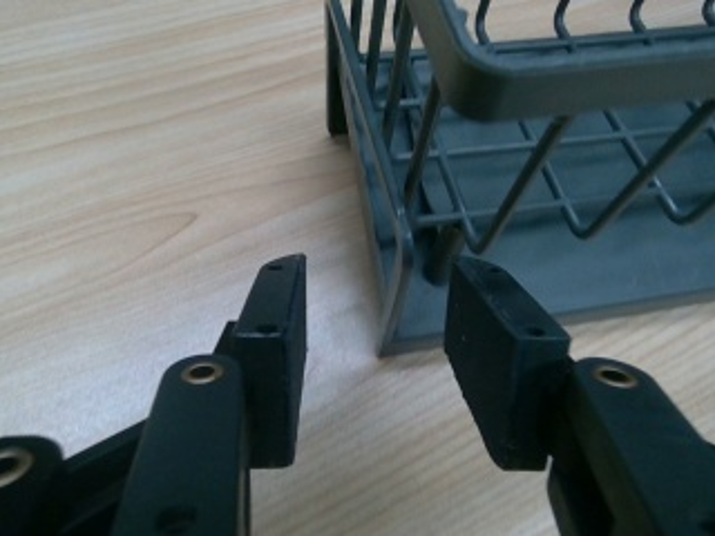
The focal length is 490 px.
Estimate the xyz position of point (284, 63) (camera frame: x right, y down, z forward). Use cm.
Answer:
(-3.2, -9.0, 21.1)

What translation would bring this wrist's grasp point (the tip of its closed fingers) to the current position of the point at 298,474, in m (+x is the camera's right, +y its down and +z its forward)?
(-0.020, 0.050, 0.019)

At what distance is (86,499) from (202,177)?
0.137m

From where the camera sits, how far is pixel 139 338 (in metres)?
0.147

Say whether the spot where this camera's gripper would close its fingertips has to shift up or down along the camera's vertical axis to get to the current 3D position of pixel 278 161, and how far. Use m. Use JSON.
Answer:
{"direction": "up", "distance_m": 0.048}

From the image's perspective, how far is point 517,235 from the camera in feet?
0.489

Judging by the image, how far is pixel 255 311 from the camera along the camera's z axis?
0.079 metres

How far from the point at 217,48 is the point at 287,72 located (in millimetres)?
35

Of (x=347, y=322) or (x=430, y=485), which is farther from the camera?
(x=347, y=322)

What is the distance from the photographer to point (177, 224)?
168 millimetres

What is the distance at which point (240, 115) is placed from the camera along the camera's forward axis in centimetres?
19.5

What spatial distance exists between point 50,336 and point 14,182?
0.067 metres

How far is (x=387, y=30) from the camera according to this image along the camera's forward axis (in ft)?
0.720

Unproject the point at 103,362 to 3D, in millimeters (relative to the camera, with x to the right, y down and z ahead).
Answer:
(-77, 29, 143)

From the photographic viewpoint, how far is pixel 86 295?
15.2 centimetres

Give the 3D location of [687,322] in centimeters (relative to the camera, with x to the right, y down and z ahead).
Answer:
(10.9, 1.8, 16.5)

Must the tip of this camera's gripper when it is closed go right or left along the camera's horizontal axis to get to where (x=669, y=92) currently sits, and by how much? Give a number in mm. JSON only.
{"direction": "right", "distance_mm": 36}

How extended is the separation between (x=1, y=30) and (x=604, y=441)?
272 mm

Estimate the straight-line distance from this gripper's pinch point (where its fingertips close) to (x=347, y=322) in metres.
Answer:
0.044

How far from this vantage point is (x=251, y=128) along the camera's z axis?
0.192 m

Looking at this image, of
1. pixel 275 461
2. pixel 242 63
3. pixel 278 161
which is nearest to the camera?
pixel 275 461

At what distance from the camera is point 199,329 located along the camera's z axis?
5.93 inches

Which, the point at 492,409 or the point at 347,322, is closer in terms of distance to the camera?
the point at 492,409

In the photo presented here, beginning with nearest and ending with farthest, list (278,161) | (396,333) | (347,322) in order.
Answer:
1. (396,333)
2. (347,322)
3. (278,161)

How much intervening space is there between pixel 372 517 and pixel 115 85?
0.625 feet

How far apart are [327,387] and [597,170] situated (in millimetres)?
111
